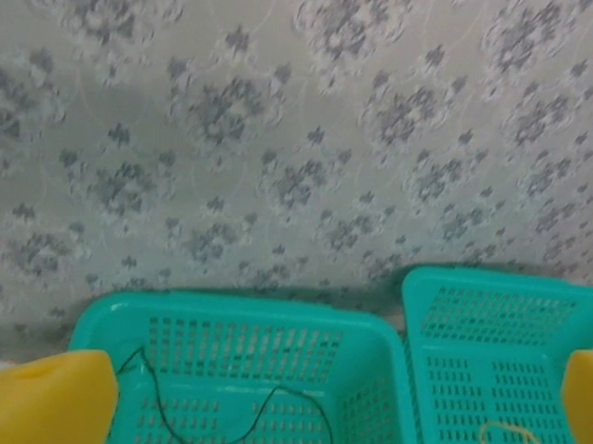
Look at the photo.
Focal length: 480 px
What's the z-distance of the spot at pixel column 298, row 66 from the camera? Give it in cm. Digits only.

25.6

Give the depth of the spot at pixel column 146, row 119 relative to the camera. Give it in cm. Digits only.

26.5

Is the spot at pixel column 421, row 248 less than 110 centimeters out from the lens?

yes

Check whether the distance from the camera to the spot at pixel column 30, row 309 exceeds 94 centimeters.

no

I'm checking: the spot at pixel column 223, row 279 further than 20 centimeters from the camera?

yes

Distance of the spot at pixel column 146, row 119 relative to the spot at pixel column 30, row 349? Give it in cm. Digits only.

28.2

The spot at pixel column 224, row 399 closer than 20 centimeters to the lens?

no

